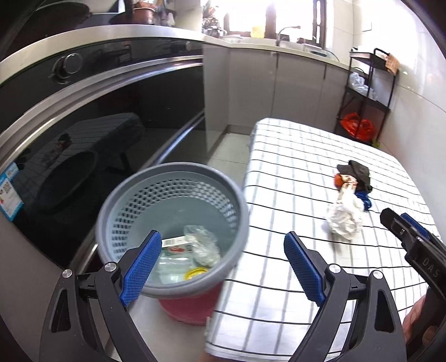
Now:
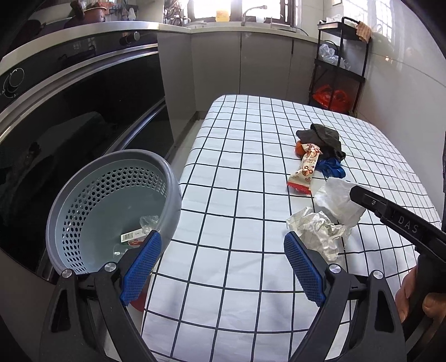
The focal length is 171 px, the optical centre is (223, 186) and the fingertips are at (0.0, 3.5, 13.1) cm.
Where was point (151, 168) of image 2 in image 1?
[213, 184]
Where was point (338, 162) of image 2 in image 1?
[367, 195]
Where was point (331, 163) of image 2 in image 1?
[362, 195]
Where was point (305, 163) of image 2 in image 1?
[344, 194]
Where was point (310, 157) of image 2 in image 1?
[348, 189]
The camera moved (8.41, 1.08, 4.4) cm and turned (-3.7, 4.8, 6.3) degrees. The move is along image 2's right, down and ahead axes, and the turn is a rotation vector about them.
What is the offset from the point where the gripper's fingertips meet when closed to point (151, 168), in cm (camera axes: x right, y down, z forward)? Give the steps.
Match in image 1: (213, 184)
Lens distortion: too large to triangulate
Depth by eye ≈ 29.8 cm
Right of the camera ≈ -13.3 cm
Down from the camera ≈ -3.4 cm
From the fingertips = (right, down, depth) - fingertips = (-13.3, -3.4, 29.8) - (0.0, 3.5, 13.1) = (-13.3, -6.9, 16.7) cm
Between the fingers? no
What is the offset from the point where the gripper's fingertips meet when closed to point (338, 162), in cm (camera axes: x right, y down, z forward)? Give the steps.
Match in image 1: (367, 195)
Lens distortion: too large to triangulate
Depth by eye ≈ 25.9 cm
Right of the camera ≈ 21.1 cm
Down from the camera ≈ -4.3 cm
From the fingertips = (right, down, depth) - fingertips = (21.1, -4.3, 25.9) - (0.0, 3.5, 13.1) = (21.1, -7.8, 12.8) cm
Between the fingers? no
